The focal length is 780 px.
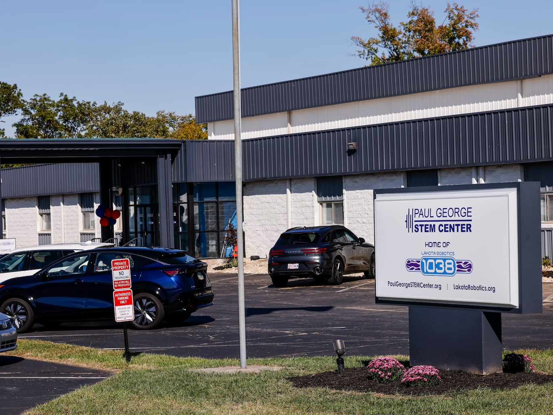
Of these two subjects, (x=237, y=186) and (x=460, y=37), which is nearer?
(x=237, y=186)

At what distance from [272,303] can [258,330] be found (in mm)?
5033

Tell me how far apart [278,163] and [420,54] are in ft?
80.8

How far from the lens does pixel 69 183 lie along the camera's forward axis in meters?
44.4

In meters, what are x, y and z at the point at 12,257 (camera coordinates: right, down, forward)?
(-6.35, 1.21, 18.76)

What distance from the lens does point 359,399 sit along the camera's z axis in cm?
820

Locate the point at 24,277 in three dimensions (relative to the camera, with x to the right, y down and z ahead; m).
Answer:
(-5.40, 1.51, 16.71)

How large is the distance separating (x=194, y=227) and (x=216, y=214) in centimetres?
120

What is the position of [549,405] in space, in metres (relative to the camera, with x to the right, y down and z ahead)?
(2.61, 1.89, 7.51)

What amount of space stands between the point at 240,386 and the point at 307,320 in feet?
25.3

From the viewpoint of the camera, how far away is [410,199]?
9800mm

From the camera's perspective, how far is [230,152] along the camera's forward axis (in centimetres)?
3645

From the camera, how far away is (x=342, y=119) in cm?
4267

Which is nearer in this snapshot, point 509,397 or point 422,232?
point 509,397

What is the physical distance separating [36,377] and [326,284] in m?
14.9

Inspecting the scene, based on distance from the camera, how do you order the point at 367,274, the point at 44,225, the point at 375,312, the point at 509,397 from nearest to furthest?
the point at 509,397 → the point at 375,312 → the point at 367,274 → the point at 44,225

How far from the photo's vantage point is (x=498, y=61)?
3618 centimetres

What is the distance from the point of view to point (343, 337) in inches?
555

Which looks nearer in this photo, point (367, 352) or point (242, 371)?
point (242, 371)

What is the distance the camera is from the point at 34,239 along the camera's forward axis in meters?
48.7

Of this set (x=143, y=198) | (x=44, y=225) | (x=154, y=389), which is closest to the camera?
(x=154, y=389)

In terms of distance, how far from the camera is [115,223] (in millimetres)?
39943

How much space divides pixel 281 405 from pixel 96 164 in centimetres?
3570
